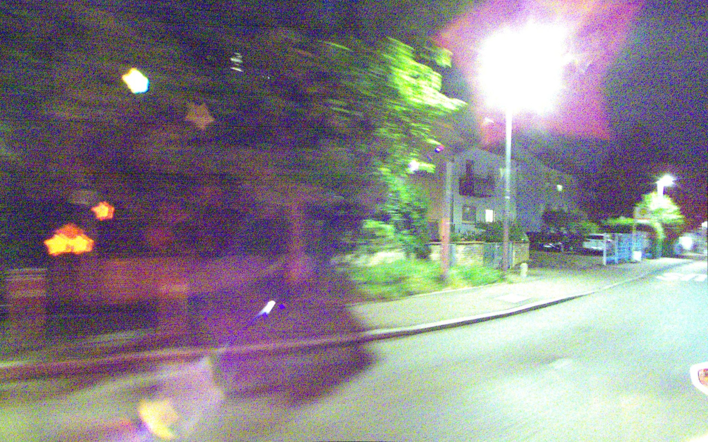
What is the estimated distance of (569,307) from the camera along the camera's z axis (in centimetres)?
781

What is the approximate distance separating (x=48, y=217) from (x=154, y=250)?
390 centimetres

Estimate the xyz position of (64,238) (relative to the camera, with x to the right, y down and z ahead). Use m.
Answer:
(-8.50, 0.41, 10.55)

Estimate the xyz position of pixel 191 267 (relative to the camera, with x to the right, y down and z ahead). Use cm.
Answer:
(-375, 96, 824)

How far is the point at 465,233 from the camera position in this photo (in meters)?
22.0

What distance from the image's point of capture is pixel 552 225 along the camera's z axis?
33038mm

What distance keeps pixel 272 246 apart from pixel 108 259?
3688mm

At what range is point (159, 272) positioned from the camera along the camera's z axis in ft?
26.5

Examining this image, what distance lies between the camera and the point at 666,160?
38343mm

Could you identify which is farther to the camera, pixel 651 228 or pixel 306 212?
pixel 651 228

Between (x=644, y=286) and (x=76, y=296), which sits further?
(x=644, y=286)

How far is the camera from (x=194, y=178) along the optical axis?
23.8ft

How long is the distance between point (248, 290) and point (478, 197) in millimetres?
21344

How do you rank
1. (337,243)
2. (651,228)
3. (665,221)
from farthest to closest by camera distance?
1. (665,221)
2. (651,228)
3. (337,243)

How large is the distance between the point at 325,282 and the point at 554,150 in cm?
3825

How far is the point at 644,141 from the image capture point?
4023 cm

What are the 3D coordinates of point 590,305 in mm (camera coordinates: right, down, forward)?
(5044, 1701, 7818)

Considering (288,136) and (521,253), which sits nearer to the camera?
(288,136)

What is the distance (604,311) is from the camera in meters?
7.31

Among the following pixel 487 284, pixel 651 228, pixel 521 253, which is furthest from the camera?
pixel 651 228

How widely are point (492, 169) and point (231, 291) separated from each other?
2373 centimetres

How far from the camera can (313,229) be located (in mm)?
8962

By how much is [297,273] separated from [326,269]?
1.25m
